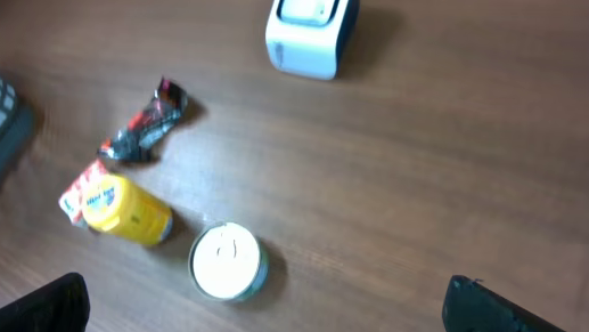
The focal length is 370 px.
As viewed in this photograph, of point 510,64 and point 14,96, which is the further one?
point 14,96

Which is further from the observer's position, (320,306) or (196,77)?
(196,77)

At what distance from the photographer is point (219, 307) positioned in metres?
0.372

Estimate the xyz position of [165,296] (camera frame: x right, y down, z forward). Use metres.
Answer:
(-0.138, 0.139, 0.389)

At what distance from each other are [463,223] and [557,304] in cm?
9.1

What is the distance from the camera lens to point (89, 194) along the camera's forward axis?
0.354 meters

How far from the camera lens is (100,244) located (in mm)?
431

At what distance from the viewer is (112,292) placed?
404 millimetres

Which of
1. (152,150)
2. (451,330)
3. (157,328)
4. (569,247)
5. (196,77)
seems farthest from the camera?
(196,77)

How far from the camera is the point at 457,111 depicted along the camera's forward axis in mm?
403

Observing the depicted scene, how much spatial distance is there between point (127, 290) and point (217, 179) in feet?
0.519

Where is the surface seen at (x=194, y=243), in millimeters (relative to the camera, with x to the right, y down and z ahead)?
(-102, 79, 371)

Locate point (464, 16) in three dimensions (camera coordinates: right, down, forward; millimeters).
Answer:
(201, -178, 449)

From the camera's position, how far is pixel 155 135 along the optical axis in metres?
0.472

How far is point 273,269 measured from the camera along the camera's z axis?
0.376 meters

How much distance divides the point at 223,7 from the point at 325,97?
0.794 ft

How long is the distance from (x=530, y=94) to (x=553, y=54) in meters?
0.056

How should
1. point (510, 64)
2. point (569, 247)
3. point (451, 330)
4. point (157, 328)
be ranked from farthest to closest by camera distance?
1. point (510, 64)
2. point (157, 328)
3. point (569, 247)
4. point (451, 330)

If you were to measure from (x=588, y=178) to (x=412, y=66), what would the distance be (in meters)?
0.198

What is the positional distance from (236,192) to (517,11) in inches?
15.07

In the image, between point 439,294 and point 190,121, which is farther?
point 190,121

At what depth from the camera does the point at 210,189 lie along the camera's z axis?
43.0 cm

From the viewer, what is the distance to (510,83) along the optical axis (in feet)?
1.321
